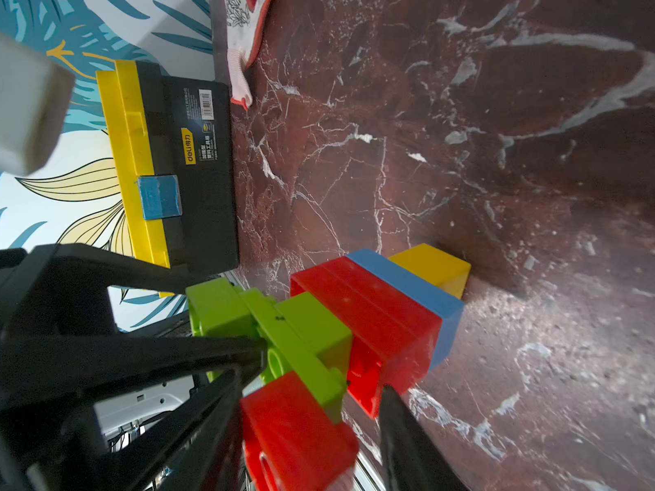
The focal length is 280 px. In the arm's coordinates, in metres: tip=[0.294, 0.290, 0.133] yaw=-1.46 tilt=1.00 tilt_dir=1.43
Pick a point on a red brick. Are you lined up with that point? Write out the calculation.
Red brick: at (297, 424)
Where the gripper would land, going straight down: (366, 369)
Gap right in the image ≈ 0.011 m (as if seen from straight overhead; perspective puts the point's pixel left of the landing spot)
Gap up in the image ≈ 0.006 m (as if seen from straight overhead; perspective puts the point's pixel below the landing spot)
Image right, in the arm's axes = (cos(yaw), sin(yaw)) = (cos(-1.46), sin(-1.46)) = (0.111, -0.994)
Image up, in the arm's axes = (-sin(yaw), cos(yaw)) = (0.994, 0.111)
Move = gap right × image right + gap up × image up = 0.011 × (0.111, -0.994) + 0.006 × (0.994, 0.111) = (0.007, -0.010) m
Goal = tip + move = (0.294, 0.290) + (0.007, -0.010) = (0.301, 0.280) m
Distance to move = √(0.007² + (-0.010)²) = 0.012 m
Lined up (within 0.02 m)? 0.012 < 0.02, so yes
